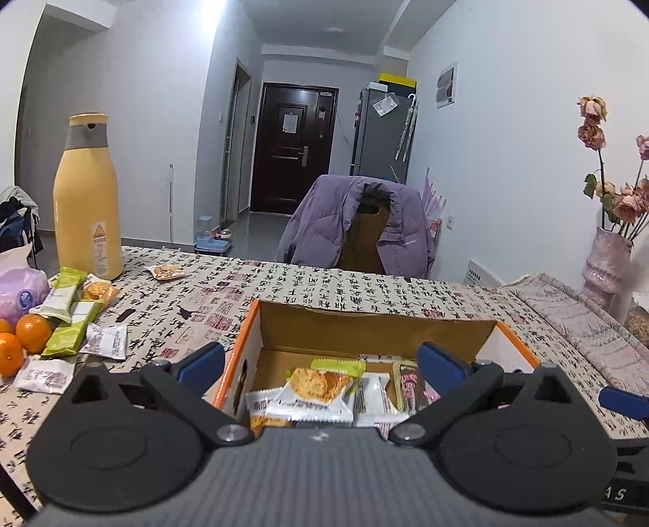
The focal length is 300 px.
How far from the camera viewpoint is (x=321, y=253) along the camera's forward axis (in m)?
1.173

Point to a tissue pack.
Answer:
(20, 290)

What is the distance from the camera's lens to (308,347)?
0.369 meters

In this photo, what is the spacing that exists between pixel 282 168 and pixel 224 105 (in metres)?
1.760

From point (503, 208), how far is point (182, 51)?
2.780m

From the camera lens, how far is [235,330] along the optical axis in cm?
40.1

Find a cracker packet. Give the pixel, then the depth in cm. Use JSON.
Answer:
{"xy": [312, 395], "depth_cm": 22.6}

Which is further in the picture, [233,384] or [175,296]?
[175,296]

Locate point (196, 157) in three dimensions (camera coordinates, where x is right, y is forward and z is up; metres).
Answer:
(-1.096, 2.366, 0.986)

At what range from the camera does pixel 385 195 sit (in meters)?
1.136

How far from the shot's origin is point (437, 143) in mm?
2121

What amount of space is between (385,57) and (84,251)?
12.489 ft

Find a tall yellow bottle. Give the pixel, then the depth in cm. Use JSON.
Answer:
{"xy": [87, 199], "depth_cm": 38.5}

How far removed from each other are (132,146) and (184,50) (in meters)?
1.011

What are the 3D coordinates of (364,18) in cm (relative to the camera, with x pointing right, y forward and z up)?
(45.9, 246.8, 277.3)

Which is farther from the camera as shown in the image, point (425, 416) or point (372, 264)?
point (372, 264)

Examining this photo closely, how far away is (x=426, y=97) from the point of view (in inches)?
91.07

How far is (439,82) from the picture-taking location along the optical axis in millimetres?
2000

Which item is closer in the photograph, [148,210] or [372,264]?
[372,264]

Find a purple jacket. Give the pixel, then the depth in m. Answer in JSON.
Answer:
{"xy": [328, 219], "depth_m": 1.151}

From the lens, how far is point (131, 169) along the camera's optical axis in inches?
91.44
